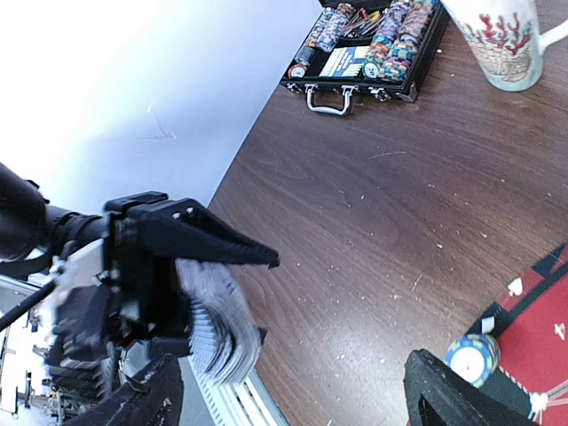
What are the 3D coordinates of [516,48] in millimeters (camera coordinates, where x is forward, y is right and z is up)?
(194, 211, 150)

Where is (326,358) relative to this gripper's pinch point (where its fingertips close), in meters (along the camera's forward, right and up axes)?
(0.232, 0.043, -0.119)

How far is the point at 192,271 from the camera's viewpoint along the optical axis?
0.15 meters

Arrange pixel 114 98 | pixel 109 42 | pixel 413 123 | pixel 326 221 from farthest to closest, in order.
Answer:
1. pixel 114 98
2. pixel 109 42
3. pixel 326 221
4. pixel 413 123

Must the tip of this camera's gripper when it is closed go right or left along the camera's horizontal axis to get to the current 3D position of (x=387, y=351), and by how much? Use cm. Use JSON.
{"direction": "right", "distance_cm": 10.0}

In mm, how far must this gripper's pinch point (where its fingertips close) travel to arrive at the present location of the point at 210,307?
52

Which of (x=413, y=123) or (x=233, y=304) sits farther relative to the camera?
(x=413, y=123)

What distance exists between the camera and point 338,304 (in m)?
0.34

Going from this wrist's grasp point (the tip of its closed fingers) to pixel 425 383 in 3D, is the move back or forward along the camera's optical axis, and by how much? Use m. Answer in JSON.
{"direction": "back", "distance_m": 0.017}

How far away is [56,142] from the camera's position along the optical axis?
0.50 meters

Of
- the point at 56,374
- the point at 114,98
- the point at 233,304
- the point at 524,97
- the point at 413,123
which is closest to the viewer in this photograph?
the point at 56,374

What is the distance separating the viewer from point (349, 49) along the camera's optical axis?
1.470 feet

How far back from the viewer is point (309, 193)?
441 mm

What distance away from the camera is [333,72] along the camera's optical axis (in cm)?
45.7

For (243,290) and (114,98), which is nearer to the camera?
(243,290)

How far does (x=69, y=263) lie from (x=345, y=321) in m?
0.29

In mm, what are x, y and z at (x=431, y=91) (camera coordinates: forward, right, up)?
(336, 184, 152)

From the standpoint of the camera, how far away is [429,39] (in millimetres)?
330

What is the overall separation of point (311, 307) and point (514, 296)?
0.24m

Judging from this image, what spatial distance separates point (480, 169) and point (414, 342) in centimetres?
18.7

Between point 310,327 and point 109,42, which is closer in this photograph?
point 310,327

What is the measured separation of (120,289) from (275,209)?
346 millimetres

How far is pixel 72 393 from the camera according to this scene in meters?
0.08

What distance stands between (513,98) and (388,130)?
168mm

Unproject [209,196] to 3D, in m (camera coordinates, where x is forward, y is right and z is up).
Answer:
(0.718, -0.193, 0.034)

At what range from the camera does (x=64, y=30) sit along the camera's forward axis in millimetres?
403

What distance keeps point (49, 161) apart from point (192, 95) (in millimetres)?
356
